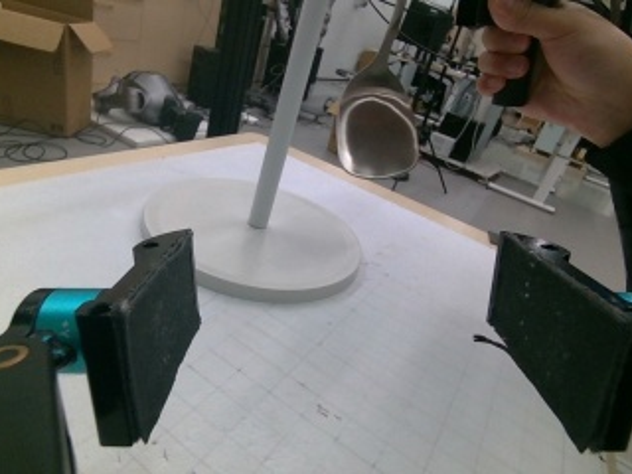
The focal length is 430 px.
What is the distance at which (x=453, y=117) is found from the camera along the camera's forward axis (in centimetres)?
354.5

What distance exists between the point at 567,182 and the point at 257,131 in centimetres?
281.4

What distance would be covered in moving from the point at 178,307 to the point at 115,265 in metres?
0.262

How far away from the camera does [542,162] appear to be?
3701 mm

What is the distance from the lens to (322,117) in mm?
3717

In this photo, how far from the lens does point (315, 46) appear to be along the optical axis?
0.339 meters

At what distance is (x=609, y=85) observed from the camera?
28.5 centimetres

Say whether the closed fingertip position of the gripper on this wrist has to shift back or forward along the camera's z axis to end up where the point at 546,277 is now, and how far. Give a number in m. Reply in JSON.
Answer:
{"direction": "back", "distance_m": 0.031}

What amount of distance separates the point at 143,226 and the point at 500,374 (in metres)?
0.313

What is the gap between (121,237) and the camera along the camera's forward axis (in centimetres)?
35.2

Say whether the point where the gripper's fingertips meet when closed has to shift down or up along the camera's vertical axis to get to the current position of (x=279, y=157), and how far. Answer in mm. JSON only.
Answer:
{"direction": "up", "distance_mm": 78}

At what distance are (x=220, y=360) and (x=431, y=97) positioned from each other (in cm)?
361.4

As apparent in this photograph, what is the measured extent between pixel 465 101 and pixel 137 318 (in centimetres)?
384.0

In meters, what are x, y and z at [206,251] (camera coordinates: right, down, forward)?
(-0.090, 0.012, 0.349)

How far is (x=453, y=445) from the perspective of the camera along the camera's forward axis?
10.22 inches

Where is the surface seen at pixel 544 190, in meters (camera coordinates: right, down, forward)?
(1.777, -0.363, 3.389)

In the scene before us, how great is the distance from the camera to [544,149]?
366.0 cm

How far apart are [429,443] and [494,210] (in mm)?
2959

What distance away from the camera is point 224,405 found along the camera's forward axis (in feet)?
0.783

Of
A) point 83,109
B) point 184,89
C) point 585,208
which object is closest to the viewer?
point 83,109

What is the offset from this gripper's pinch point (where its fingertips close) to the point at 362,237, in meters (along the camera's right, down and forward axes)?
(0.045, -0.006, 0.363)

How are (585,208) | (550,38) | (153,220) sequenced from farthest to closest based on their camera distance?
(585,208), (153,220), (550,38)

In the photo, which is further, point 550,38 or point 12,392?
point 550,38

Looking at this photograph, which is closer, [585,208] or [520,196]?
[520,196]

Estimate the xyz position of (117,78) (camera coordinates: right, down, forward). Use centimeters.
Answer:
(-114.1, -91.4, 241.5)

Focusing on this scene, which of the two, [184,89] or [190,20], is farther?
[184,89]

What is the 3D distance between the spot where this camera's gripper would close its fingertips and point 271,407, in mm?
165
